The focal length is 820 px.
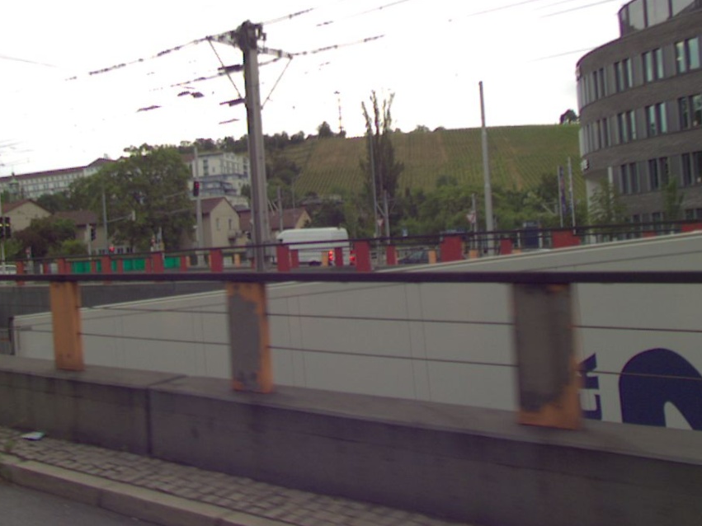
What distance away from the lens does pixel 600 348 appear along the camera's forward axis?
5471 mm

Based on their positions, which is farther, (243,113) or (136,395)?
(243,113)

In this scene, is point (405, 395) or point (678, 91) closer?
point (405, 395)

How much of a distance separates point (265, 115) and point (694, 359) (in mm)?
20169

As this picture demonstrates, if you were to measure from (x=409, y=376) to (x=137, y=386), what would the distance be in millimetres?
3246

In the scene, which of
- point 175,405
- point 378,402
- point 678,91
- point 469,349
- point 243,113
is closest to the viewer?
point 469,349

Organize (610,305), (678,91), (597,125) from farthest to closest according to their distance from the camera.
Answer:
(597,125)
(678,91)
(610,305)

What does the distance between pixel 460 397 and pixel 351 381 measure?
100 centimetres

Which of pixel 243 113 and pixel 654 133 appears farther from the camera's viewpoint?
pixel 654 133

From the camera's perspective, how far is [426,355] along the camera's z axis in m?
6.23

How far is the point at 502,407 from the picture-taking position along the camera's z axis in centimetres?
585

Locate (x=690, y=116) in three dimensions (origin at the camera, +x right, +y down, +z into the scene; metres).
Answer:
(22.14, -9.37, 55.89)

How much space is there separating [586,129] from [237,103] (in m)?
47.9

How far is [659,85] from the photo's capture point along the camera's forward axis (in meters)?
57.5

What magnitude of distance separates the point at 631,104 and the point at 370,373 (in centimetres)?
5779

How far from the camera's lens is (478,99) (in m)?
58.3

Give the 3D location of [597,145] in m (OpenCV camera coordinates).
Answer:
(18.51, -8.69, 63.87)

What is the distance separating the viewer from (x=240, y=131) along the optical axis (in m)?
26.3

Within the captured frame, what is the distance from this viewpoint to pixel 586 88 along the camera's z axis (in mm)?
64779

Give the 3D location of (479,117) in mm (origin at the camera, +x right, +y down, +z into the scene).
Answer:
(8870, -9874, 58197)

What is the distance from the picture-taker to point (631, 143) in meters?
60.1

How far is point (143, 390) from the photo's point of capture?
26.7 feet

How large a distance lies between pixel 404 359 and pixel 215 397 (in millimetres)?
2122
